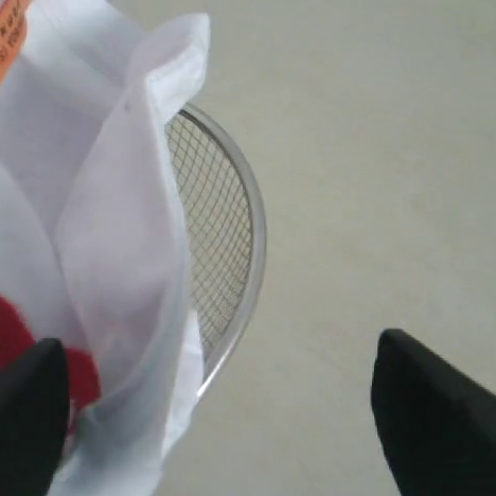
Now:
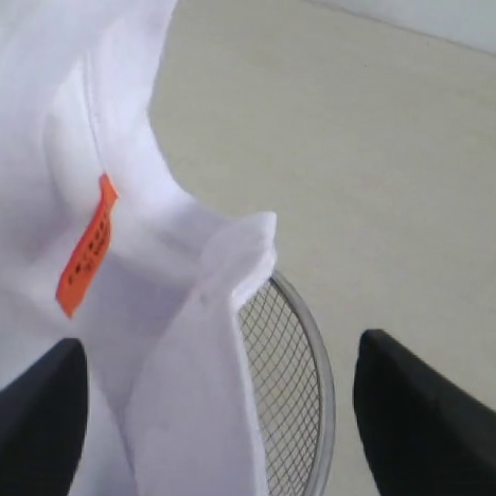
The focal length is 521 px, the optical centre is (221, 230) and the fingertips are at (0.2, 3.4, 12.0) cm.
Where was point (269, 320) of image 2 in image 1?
[202, 170]
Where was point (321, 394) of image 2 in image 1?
[253, 227]
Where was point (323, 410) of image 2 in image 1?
[255, 237]
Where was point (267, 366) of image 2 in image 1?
[203, 213]
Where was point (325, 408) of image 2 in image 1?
[257, 235]
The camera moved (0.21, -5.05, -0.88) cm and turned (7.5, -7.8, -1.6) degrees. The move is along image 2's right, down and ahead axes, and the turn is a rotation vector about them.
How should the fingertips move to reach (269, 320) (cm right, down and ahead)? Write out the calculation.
In image 1: (202, 170)
Lens distortion: small
Corrected for the turn = (202, 170) rotated by (-7.5, 7.8, 1.6) degrees = (274, 239)
Disparity in y = 239 - 320 = -81 px
Pixels from centre = 239 - 230 = 9 px
Depth = (focal length * move down - pixels from centre * move ahead) / disparity = (521 * (-5.05) - 9 * (-0.88)) / (-81) = (-2631.05 - (-7.92)) / (-81) = -2623.13 / (-81) = 32.4 cm
Right of the camera = (x - centre x) * depth / focal length = (269 - 221) * 32.4 / 521 = 3.0 cm
Down from the camera = (y - centre y) * depth / focal length = (320 - 230) * 32.4 / 521 = 5.6 cm
Offset = (right, down, depth) - fingertips = (3.0, 5.6, 32.4) - (0.2, 3.4, 12.0) = (2.8, 2.2, 20.4) cm
If I closed now, would that point be between the fingertips? no
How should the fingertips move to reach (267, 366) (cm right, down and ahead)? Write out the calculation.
In image 1: (203, 213)
Lens distortion: small
Corrected for the turn = (203, 213) rotated by (-7.5, 7.8, 1.6) degrees = (274, 282)
Disparity in y = 282 - 366 = -84 px
Pixels from centre = 282 - 230 = 52 px
Depth = (focal length * move down - pixels from centre * move ahead) / disparity = (521 * (-5.05) - 52 * (-0.88)) / (-84) = (-2631.05 - (-45.76)) / (-84) = -2585.29 / (-84) = 30.8 cm
Right of the camera = (x - centre x) * depth / focal length = (267 - 221) * 30.8 / 521 = 2.7 cm
Down from the camera = (y - centre y) * depth / focal length = (366 - 230) * 30.8 / 521 = 8.0 cm
Offset = (right, down, depth) - fingertips = (2.7, 8.0, 30.8) - (0.2, 3.4, 12.0) = (2.5, 4.6, 18.8) cm
If I closed now, would that point be between the fingertips? no
